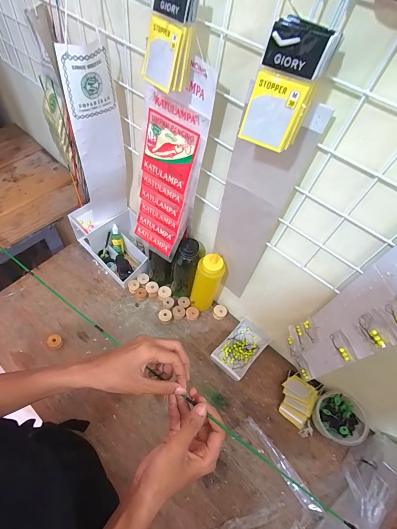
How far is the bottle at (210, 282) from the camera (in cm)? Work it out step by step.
Endpoints: (217, 253), (196, 308)
Physical span ≈ 13.9 cm
Span in pixels = √((217 - 196)² + (308 - 253)²) = 59 px
Focal length ≈ 280 px
Distance from the camera = focal length · physical span / span in pixels = 280 · 13.9 / 59 = 66.0 cm
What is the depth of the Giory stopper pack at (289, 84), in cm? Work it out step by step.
Endpoints: (312, 22), (261, 147)
Physical span ≈ 13.3 cm
Span in pixels = √((312 - 261)² + (147 - 22)²) = 135 px
Distance from the camera = focal length · physical span / span in pixels = 280 · 13.3 / 135 = 27.6 cm
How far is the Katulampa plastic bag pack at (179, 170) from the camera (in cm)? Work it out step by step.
Endpoints: (196, 56), (167, 260)
Physical span ≈ 36.6 cm
Span in pixels = √((196 - 167)² + (260 - 56)²) = 206 px
Distance from the camera = focal length · physical span / span in pixels = 280 · 36.6 / 206 = 49.7 cm
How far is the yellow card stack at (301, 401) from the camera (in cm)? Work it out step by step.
Endpoints: (282, 384), (314, 408)
Physical span ≈ 8.8 cm
Span in pixels = √((314 - 282)² + (408 - 384)²) = 40 px
Distance from the camera = focal length · physical span / span in pixels = 280 · 8.8 / 40 = 61.6 cm
